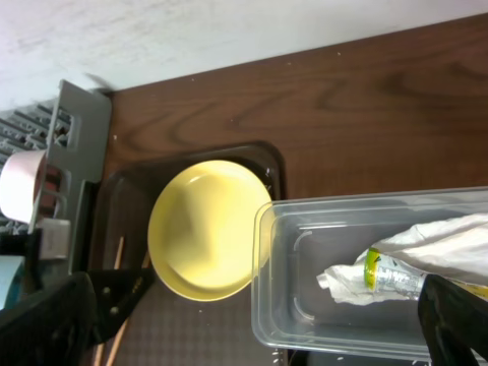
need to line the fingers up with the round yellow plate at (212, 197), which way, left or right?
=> It's left for the round yellow plate.
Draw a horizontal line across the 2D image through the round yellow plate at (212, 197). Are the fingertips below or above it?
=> The fingertips appear below the round yellow plate at (212, 197) in the 2D image.
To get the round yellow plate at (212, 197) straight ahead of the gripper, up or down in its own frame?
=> Go down.
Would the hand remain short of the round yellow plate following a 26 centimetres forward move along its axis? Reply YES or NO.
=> YES
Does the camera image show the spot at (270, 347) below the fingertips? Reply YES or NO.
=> YES.
